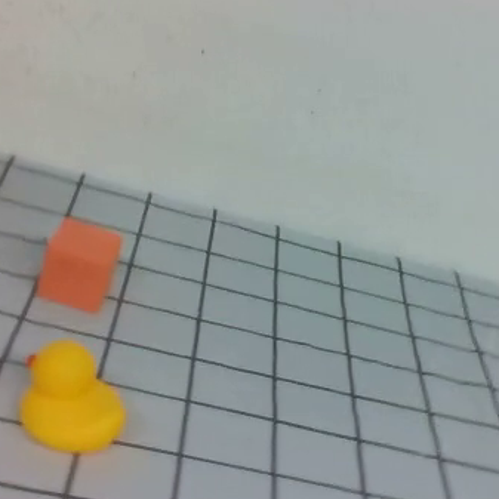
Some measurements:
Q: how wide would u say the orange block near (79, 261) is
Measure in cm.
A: 4.0 centimetres wide.
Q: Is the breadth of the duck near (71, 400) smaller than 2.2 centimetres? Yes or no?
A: no
